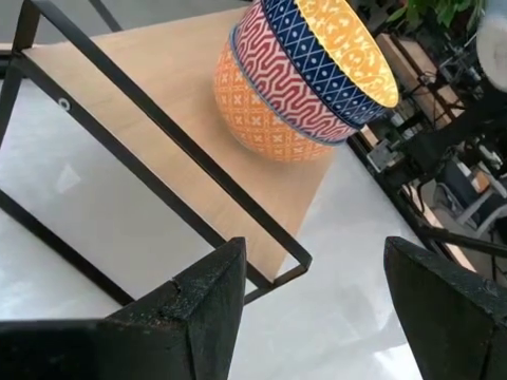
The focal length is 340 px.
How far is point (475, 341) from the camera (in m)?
0.064
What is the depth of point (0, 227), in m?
0.257
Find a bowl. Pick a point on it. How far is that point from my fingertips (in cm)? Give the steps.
Where the fingertips would meet: at (316, 253), depth ≈ 11.0 cm
Bowl: at (280, 84), depth ≈ 20.9 cm
Forward = object depth − fingertip depth = 20.9 − 11.0 = 9.9 cm
Right of the fingertips ≈ -1.3 cm
Down from the fingertips ≈ -8.6 cm
Total distance = √(forward² + right² + down²) = √(9.9² + (-1.3)² + (-8.6)²) = 13.2 cm
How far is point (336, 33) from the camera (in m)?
0.264
